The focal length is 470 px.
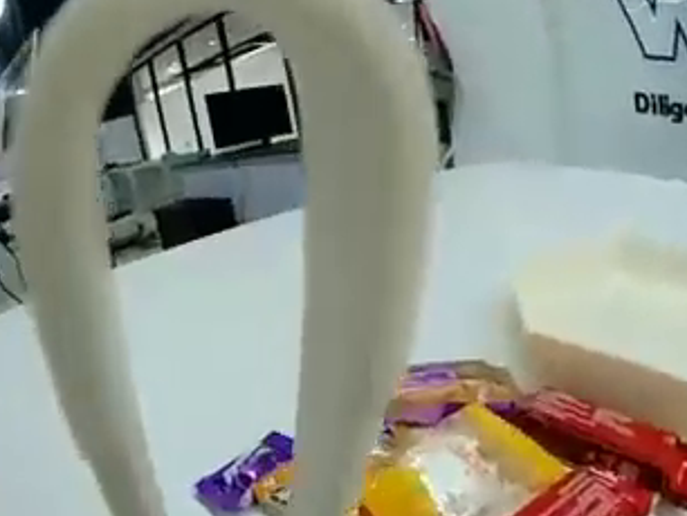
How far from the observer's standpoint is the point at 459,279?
363 millimetres

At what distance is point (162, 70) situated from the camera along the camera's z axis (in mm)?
4712

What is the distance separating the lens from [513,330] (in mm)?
274

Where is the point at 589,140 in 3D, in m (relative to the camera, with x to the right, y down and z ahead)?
(1.405, -0.690, 2.357)

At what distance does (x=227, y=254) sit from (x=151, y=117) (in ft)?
16.566

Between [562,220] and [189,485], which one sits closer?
[189,485]

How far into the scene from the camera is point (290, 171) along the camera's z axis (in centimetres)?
218.7

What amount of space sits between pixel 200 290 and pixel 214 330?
3.75 inches

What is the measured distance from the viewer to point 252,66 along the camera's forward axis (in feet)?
13.885

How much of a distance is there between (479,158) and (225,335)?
2.544 meters

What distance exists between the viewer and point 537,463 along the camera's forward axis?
0.488 ft

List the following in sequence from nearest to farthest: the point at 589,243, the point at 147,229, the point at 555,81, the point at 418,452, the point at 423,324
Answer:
the point at 418,452, the point at 423,324, the point at 589,243, the point at 555,81, the point at 147,229

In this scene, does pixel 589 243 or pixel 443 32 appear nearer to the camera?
pixel 589 243

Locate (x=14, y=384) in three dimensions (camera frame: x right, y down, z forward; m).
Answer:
(-0.223, 0.083, 0.258)

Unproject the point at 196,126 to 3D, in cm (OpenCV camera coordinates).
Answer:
(-147.2, -141.6, 467.8)

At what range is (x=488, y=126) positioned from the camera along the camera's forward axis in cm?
249.8

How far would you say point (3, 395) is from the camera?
242mm

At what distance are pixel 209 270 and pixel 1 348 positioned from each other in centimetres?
21.6

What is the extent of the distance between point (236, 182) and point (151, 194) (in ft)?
4.834

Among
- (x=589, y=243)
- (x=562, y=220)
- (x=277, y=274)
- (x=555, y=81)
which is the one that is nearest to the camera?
(x=589, y=243)

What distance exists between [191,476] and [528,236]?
1.312 feet

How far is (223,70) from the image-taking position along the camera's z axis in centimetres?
441.8

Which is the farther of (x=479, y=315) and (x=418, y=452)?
(x=479, y=315)
